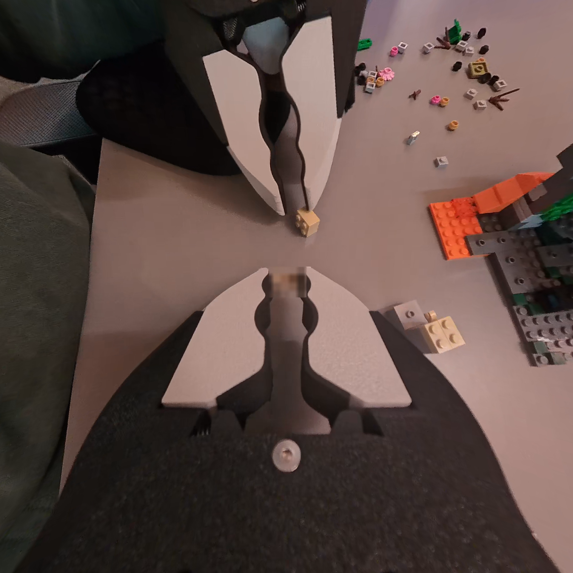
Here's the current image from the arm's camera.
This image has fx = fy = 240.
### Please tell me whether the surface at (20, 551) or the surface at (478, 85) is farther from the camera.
the surface at (478, 85)

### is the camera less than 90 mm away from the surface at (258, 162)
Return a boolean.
false

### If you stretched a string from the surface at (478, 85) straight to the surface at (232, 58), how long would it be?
256 mm

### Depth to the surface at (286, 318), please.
169 mm

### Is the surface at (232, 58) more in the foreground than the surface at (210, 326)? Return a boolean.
false

